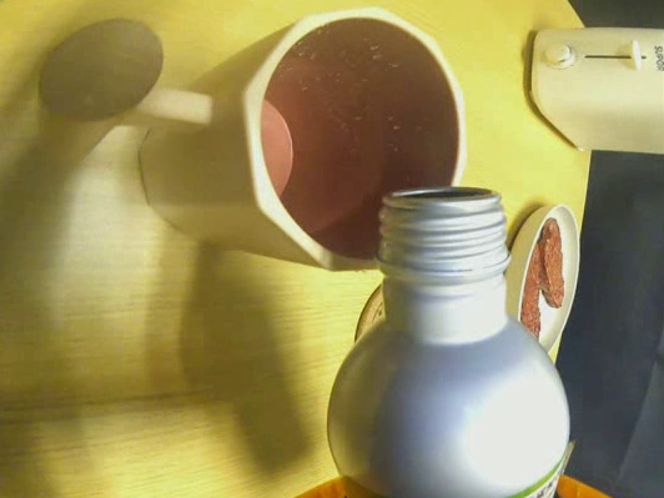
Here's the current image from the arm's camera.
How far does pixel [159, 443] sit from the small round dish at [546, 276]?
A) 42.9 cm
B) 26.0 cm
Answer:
A) 42.9 cm
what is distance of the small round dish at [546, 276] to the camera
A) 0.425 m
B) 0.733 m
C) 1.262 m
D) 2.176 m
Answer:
A) 0.425 m
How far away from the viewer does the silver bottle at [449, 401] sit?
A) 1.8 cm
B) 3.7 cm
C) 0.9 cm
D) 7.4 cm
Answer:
D) 7.4 cm
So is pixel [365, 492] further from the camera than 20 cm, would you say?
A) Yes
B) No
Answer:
B) No
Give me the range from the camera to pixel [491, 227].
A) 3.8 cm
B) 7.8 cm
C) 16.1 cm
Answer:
B) 7.8 cm
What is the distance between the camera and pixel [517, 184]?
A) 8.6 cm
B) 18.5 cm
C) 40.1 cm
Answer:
C) 40.1 cm
